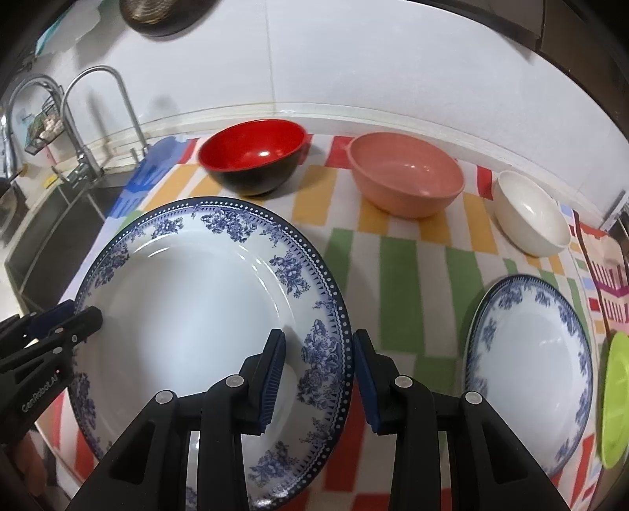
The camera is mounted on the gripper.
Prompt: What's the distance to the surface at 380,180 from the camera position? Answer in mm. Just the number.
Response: 261

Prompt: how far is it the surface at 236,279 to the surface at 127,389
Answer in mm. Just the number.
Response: 106

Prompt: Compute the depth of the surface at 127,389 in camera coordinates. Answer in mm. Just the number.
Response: 103

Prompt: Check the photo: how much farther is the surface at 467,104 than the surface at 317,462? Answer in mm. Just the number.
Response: 148

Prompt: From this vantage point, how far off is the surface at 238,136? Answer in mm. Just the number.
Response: 256

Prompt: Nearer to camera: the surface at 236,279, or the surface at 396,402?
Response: surface at 396,402

